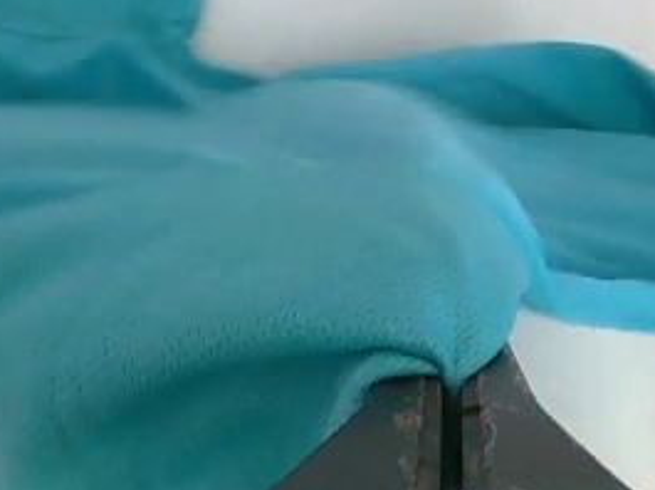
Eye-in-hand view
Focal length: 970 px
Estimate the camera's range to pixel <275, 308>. 0.134 m
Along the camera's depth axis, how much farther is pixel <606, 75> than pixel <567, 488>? 0.501 m
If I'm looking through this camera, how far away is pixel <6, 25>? 0.491 m
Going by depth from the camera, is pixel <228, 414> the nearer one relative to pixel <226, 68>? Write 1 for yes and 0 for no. 1
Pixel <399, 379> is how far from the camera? 0.115 m
